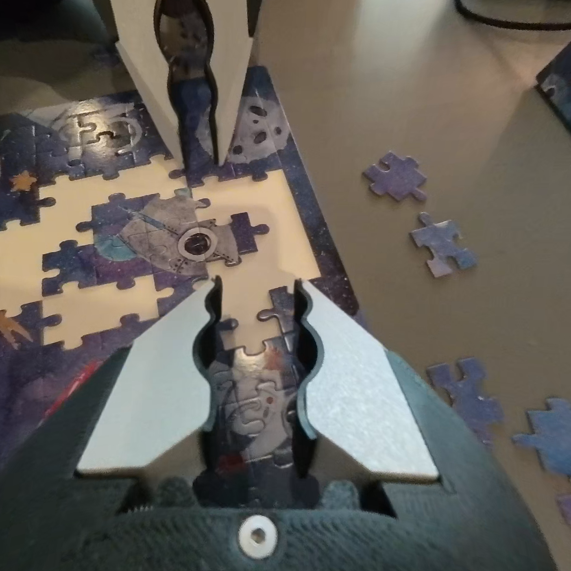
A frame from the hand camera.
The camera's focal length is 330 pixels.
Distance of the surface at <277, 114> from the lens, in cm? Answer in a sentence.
It's roughly 24.2cm from the lens.

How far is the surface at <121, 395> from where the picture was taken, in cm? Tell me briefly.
Roughly 7.3cm from the viewpoint.

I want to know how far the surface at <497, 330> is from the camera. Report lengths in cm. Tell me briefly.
Roughly 18.3cm.

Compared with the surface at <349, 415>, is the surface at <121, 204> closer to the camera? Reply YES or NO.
NO

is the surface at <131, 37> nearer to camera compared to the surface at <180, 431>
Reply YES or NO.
NO

